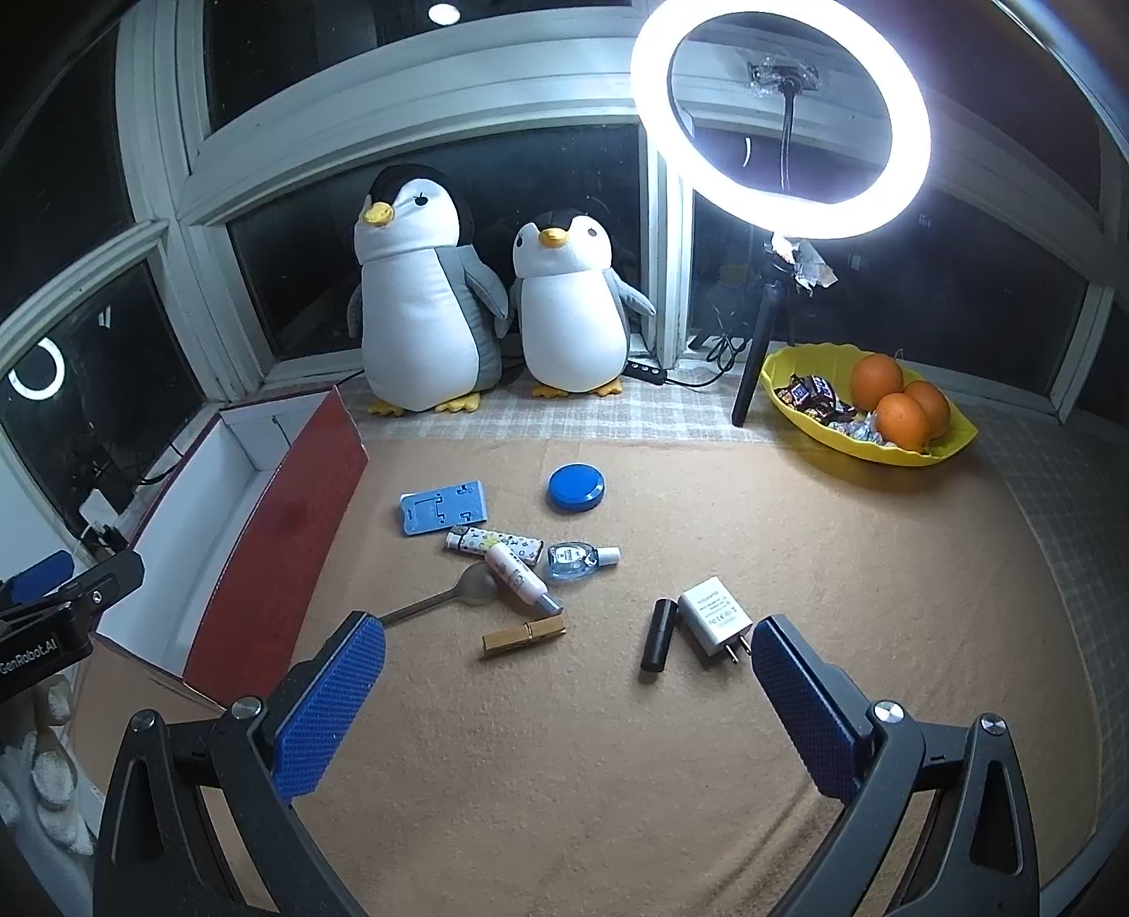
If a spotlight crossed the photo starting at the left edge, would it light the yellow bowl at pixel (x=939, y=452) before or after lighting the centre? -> after
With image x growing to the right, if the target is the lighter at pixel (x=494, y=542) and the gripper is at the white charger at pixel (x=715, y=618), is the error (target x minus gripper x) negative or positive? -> negative
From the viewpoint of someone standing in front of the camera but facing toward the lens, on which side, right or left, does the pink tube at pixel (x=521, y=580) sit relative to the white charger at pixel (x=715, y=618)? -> right
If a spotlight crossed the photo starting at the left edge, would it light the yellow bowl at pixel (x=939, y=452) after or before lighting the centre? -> after
